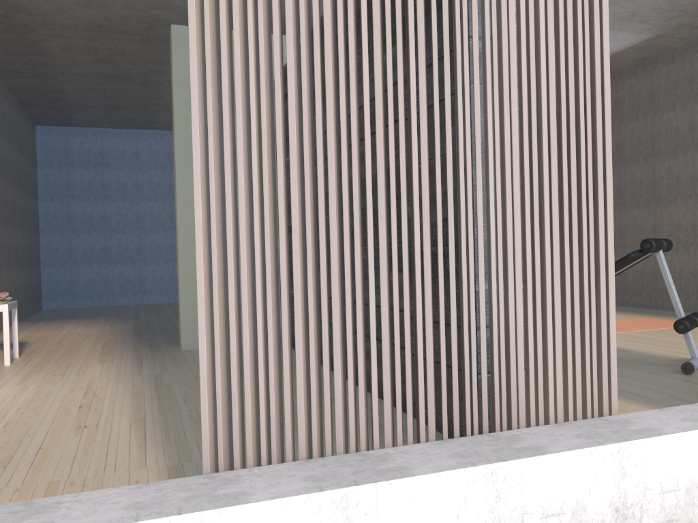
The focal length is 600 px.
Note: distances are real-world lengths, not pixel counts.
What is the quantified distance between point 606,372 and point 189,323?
363 centimetres

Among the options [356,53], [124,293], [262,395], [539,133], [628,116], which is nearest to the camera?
[262,395]

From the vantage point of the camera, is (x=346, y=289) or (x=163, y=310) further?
(x=163, y=310)

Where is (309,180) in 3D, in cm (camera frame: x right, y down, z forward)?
(-9, -18, 135)

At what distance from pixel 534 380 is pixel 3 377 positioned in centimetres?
344

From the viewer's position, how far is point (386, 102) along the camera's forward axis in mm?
2760

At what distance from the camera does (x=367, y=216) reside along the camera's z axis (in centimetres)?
140

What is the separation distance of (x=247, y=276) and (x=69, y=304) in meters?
8.90

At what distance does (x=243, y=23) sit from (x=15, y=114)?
7434mm

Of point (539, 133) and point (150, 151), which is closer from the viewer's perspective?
point (539, 133)

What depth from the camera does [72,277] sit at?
30.3ft

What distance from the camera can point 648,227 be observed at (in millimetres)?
6722

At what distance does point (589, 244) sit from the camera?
1611mm

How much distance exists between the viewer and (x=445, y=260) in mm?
2276

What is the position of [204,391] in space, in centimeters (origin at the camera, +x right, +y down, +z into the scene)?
(-30, 27, 128)

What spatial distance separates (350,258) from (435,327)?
107 cm

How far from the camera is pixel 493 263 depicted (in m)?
1.51

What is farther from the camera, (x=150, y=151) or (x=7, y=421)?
(x=150, y=151)

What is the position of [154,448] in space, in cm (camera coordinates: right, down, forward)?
(-73, 70, 227)

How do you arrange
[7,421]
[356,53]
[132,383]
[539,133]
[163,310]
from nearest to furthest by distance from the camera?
[356,53]
[539,133]
[7,421]
[132,383]
[163,310]

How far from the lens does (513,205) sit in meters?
1.54

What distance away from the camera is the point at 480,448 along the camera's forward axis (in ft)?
4.49

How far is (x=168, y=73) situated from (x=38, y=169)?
3.62 meters
